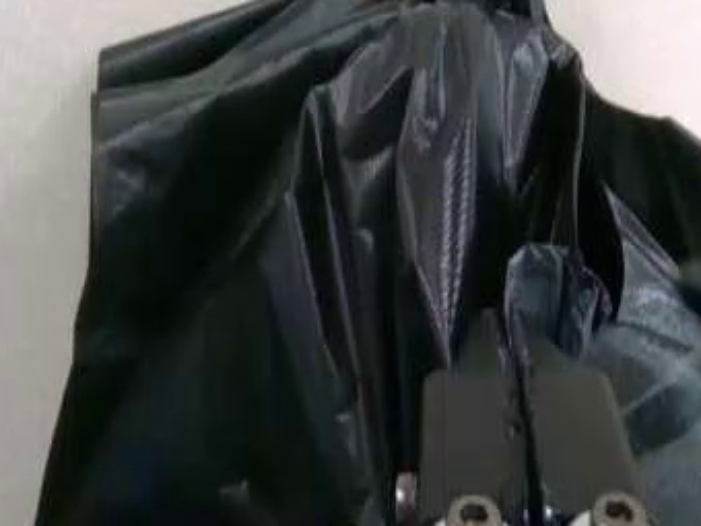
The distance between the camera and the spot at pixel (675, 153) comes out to 304 mm.
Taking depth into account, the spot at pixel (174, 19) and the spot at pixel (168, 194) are 86 mm apart.
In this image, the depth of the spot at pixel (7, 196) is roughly 276 mm.
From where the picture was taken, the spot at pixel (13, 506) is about 299 mm away.
